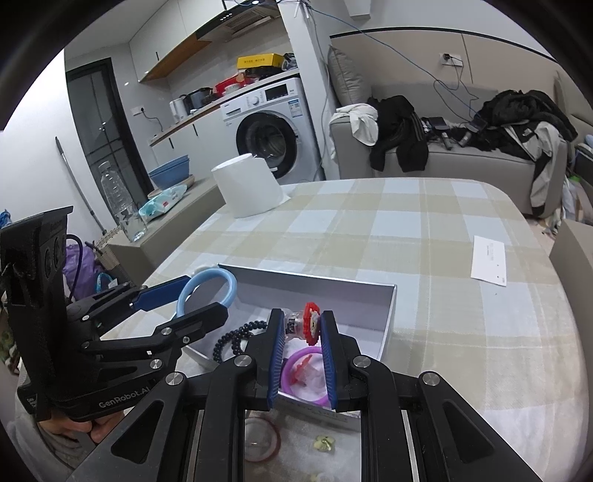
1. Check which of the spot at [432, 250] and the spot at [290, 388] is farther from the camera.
spot at [432, 250]
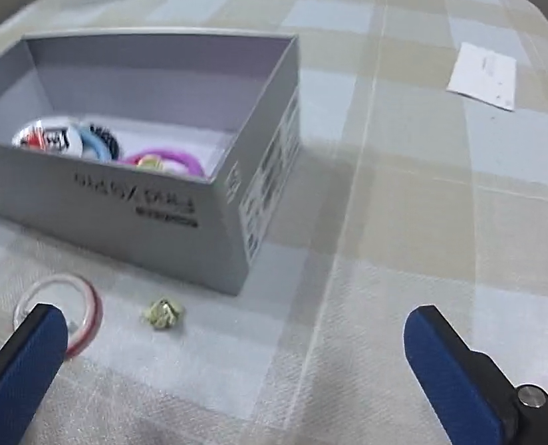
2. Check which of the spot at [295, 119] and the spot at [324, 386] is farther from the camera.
spot at [295, 119]
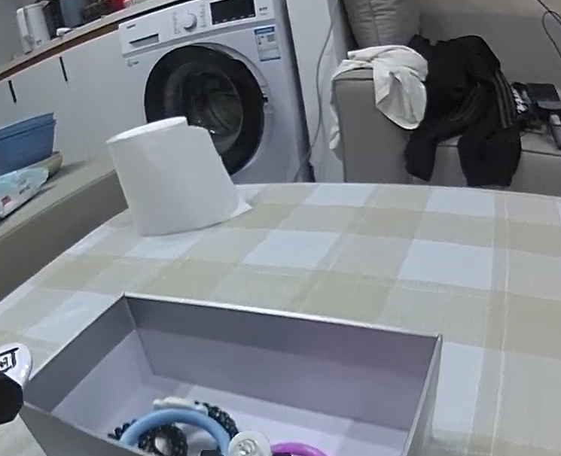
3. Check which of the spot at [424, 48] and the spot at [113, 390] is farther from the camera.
spot at [424, 48]
